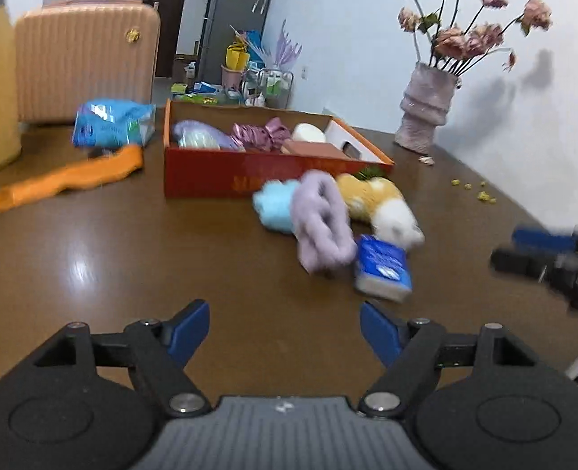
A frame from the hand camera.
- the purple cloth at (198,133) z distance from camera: 17.8 inches.
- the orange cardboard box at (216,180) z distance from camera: 16.2 inches.
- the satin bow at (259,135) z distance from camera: 21.8 inches.
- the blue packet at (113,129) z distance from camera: 18.3 inches.
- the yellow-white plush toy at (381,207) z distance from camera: 16.3 inches.
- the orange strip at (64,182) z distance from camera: 14.4 inches.
